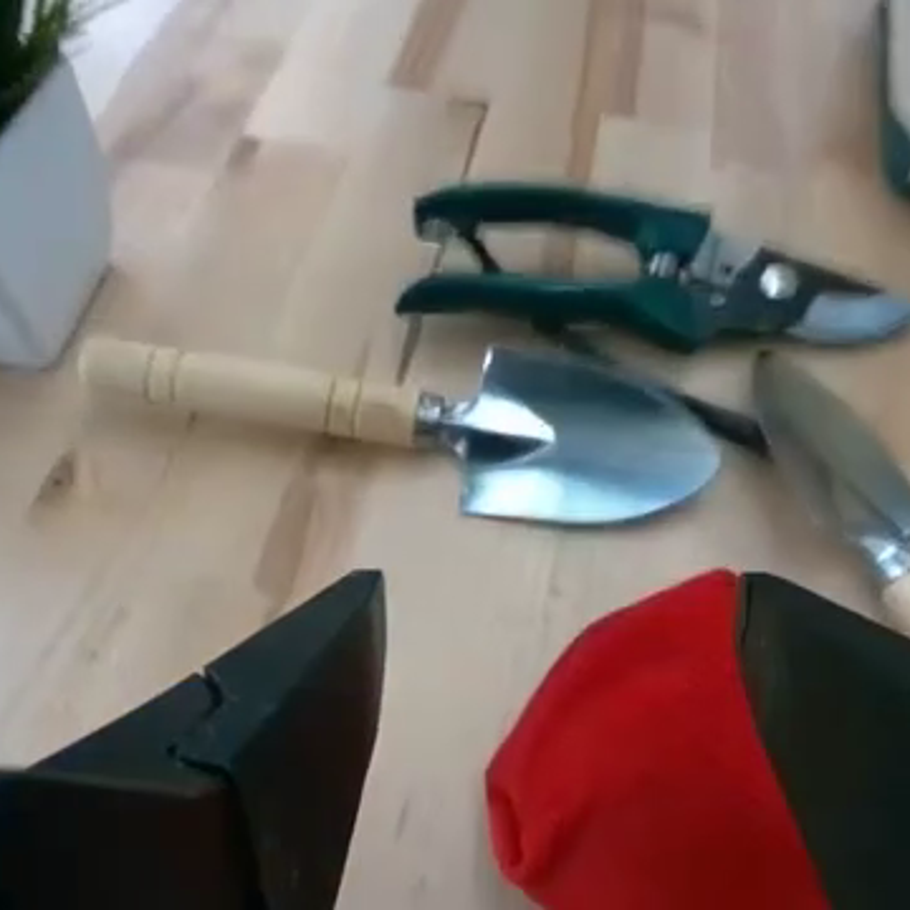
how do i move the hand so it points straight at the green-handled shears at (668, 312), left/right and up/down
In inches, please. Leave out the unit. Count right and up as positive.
(1.7, 0.5)

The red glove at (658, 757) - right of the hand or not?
yep

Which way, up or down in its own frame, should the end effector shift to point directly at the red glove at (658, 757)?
down

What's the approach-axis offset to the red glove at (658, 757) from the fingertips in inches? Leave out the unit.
1.2

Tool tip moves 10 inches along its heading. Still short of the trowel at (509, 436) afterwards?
nope

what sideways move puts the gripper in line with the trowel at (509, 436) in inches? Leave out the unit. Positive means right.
-0.2

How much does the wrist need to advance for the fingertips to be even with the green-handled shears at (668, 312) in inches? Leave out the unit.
6.0

